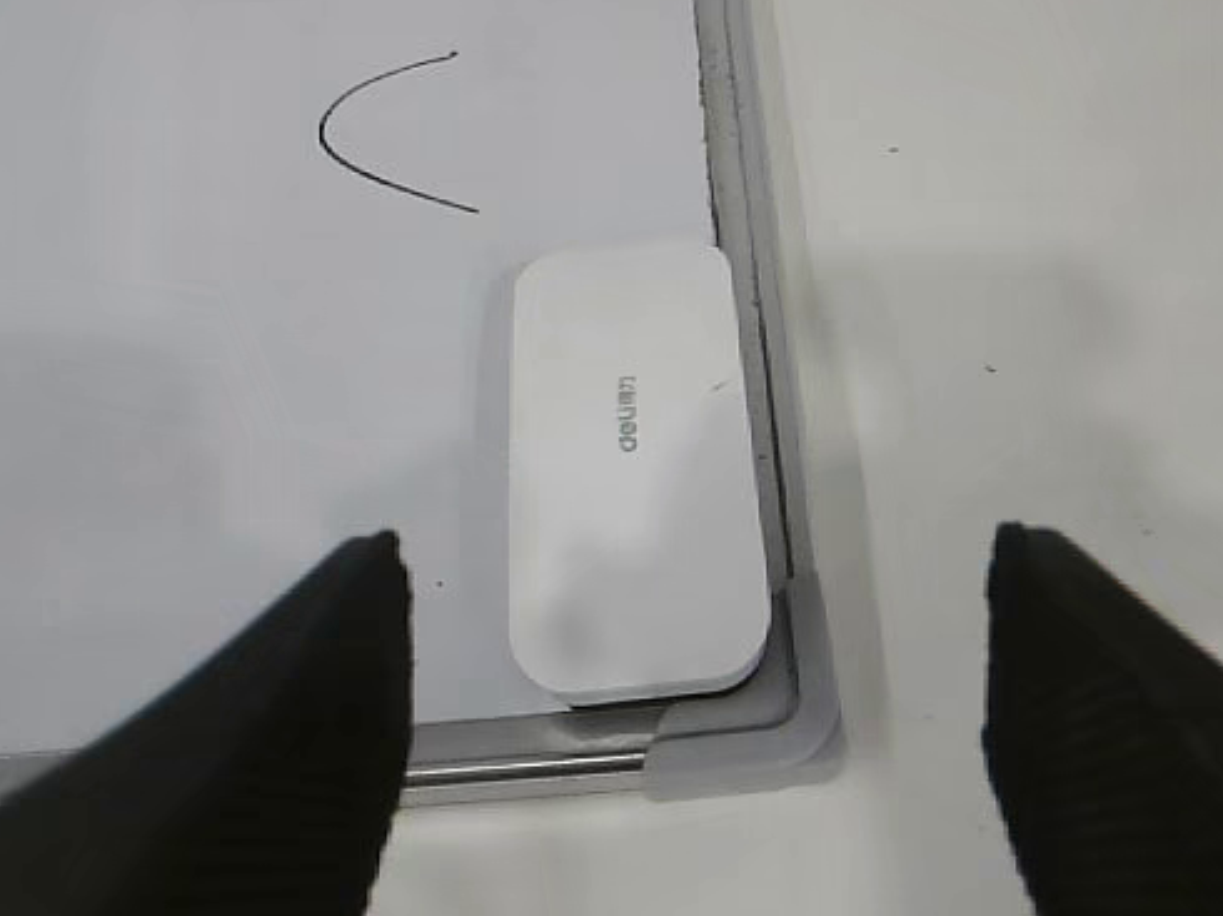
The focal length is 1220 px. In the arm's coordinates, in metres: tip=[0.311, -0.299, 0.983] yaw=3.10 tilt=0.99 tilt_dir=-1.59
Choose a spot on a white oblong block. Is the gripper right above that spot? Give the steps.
White oblong block: pixel (632, 470)
Where the gripper would land: (705, 913)
Offset right in the picture ≈ -0.017 m
Offset up in the picture ≈ 0.100 m
Picture right, in the arm's axes = (cos(yaw), sin(yaw)) = (cos(3.10), sin(3.10)) = (-0.999, 0.042)
Picture up, in the arm's axes = (-sin(yaw), cos(yaw)) = (-0.042, -0.999)
Move = offset right × picture right + offset up × picture up = -0.017 × (-0.999, 0.042) + 0.100 × (-0.042, -0.999) = (0.013, -0.101) m
Target = tip + move = (0.311, -0.299) + (0.013, -0.101) = (0.324, -0.400) m
Length of the move = √(0.013² + (-0.101)²) = 0.102 m
Lined up (within 0.02 m)? 0.102 ≥ 0.02, so no
